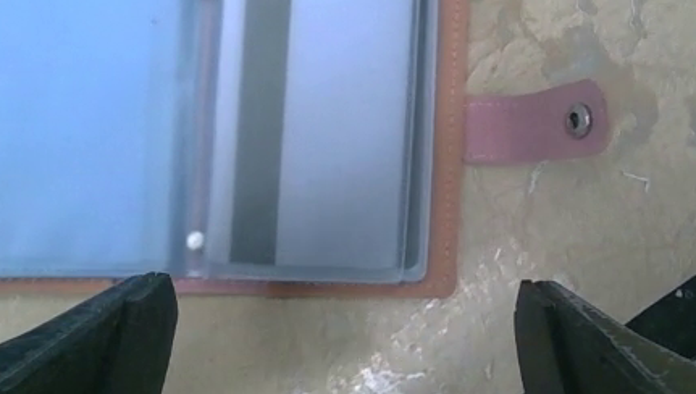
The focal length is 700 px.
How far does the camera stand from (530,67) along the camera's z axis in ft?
0.745

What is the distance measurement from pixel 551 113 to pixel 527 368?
103 millimetres

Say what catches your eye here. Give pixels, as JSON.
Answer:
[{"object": "reddish-brown card holder", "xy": [171, 273]}]

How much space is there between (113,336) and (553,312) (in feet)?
0.244

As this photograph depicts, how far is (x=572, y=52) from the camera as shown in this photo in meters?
0.230

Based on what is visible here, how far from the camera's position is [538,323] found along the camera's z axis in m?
0.129

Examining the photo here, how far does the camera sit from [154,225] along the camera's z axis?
0.646 feet

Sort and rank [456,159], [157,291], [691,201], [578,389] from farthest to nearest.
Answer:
1. [691,201]
2. [456,159]
3. [157,291]
4. [578,389]

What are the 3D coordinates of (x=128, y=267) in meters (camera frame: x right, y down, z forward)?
(-0.060, 0.019, 0.196)

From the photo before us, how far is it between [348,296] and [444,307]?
3.2 centimetres

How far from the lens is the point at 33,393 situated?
0.295 ft

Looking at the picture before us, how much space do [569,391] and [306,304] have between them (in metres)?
0.114

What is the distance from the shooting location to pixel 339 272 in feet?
0.665

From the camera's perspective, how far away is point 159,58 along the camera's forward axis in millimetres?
196

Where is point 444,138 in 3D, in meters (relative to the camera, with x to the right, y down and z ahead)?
(0.030, -0.018, 0.216)

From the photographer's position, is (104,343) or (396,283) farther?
(396,283)

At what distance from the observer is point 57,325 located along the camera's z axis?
11.2 centimetres

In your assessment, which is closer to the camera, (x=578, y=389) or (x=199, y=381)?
(x=578, y=389)
